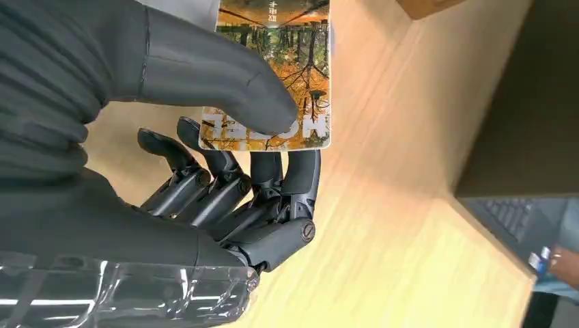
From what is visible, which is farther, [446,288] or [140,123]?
[446,288]

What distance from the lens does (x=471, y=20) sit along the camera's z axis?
328 mm

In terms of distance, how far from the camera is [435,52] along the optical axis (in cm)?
29.9

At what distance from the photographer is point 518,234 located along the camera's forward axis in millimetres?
388

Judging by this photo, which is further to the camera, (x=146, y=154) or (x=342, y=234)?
(x=342, y=234)

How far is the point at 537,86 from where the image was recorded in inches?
11.57

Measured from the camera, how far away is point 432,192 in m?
0.308

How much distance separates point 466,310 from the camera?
0.350m

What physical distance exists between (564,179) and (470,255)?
0.164m

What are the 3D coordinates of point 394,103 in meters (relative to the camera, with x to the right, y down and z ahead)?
(0.097, -0.058, 0.274)

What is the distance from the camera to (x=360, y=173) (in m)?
0.257

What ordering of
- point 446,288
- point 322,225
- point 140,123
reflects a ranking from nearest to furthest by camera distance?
point 140,123 < point 322,225 < point 446,288

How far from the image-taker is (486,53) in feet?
1.137

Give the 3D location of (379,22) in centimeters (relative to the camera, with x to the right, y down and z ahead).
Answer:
(7.9, -12.7, 26.1)

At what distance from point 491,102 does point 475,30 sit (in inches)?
3.35

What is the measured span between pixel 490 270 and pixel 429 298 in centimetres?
12.5

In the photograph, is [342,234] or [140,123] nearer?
[140,123]

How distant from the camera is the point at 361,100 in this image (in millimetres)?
255

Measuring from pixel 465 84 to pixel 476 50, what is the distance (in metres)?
0.046

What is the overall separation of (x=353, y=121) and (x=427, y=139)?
10.0cm

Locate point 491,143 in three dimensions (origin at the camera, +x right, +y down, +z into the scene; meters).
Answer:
(0.213, -0.023, 0.309)

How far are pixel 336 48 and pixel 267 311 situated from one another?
0.211 m

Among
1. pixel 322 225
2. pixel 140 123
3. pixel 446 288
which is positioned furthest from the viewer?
pixel 446 288
